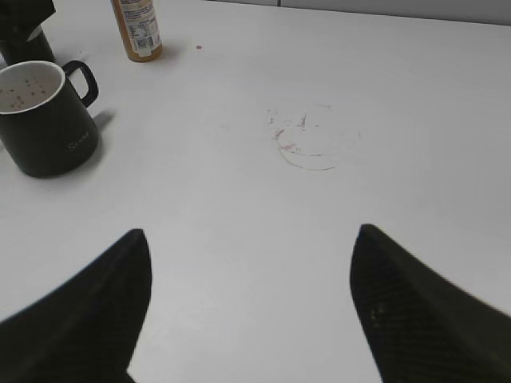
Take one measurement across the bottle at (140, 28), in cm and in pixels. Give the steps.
Actual span ~ 4.8 cm
Endpoints: (121, 32), (157, 25)
Span in pixels = sqrt((157 - 121)**2 + (32 - 25)**2) = 37 px
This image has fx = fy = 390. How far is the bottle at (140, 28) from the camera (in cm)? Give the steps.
Depth = focal length * actual span / span in pixels = 390 * 4.8 / 37 = 50.6 cm
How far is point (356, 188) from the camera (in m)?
0.40
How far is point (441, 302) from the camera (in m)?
0.08
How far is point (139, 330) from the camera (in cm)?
11.1
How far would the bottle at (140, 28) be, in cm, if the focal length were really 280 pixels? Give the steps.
Depth = focal length * actual span / span in pixels = 280 * 4.8 / 37 = 36.3 cm
